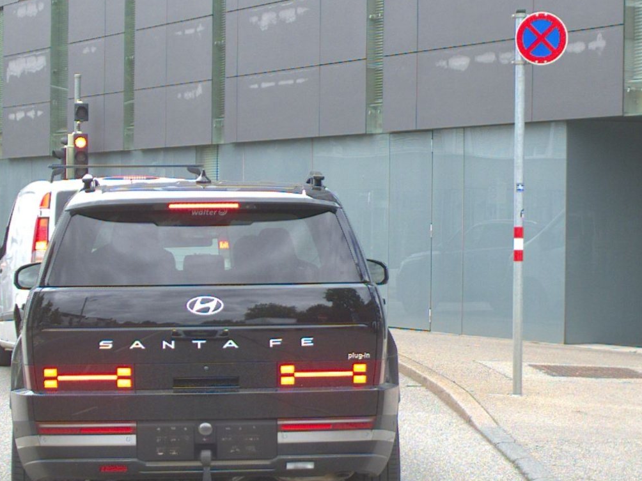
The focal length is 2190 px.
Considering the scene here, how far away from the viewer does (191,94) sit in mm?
37975

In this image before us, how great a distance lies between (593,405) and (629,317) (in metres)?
10.4

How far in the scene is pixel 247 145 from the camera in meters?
36.3

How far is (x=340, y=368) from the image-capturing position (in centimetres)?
983

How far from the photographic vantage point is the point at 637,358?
23715mm

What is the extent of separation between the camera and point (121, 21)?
40966 millimetres

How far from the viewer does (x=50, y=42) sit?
4480 cm

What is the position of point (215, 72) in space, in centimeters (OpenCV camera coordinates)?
(-178, -283, 3720)

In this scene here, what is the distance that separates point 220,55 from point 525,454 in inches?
934

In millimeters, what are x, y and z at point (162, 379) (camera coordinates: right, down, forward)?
(-706, 611, 9719)

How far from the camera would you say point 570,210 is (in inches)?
1080

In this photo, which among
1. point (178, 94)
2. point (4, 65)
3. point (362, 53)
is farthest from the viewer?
point (4, 65)

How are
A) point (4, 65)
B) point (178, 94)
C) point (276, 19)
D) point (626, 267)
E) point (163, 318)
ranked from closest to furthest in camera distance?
point (163, 318), point (626, 267), point (276, 19), point (178, 94), point (4, 65)

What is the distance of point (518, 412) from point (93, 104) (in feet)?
83.7

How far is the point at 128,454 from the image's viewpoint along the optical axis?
9.73 m

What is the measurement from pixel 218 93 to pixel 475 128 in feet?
28.0

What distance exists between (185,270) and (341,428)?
2.24 metres

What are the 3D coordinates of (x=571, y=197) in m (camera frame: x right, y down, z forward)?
(3.14, -0.54, 27.40)

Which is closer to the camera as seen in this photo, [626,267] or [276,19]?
[626,267]

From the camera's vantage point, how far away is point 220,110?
36929 mm

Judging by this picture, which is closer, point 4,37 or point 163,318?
point 163,318

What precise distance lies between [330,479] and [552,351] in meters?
14.6

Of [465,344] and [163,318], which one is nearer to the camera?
[163,318]
